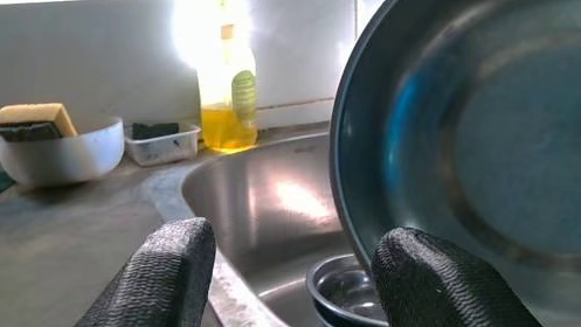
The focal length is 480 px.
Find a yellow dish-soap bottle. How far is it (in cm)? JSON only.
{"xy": [227, 71], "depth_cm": 57.5}
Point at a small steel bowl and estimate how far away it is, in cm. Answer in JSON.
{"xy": [344, 291], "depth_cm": 50.9}
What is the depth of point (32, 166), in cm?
47.9
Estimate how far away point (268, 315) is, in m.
0.254
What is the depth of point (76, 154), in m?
0.484
